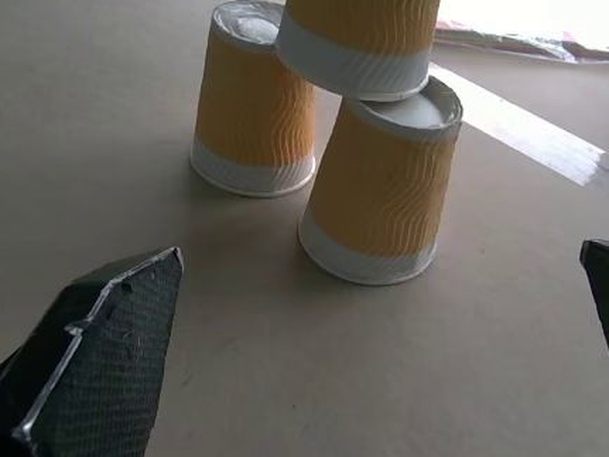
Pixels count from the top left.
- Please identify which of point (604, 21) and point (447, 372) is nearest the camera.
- Point (447, 372).
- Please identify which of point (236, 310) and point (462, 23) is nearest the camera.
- Point (236, 310).
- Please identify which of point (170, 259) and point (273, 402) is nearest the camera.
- Point (170, 259).
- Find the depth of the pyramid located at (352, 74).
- Around 20.8 cm.
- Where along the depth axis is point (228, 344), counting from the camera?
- Around 22.4 cm.
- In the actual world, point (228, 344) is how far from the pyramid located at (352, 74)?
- Around 11.6 cm.
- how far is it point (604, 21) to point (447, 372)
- Around 48.0 cm.
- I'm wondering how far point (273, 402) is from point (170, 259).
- Around 12.9 cm.
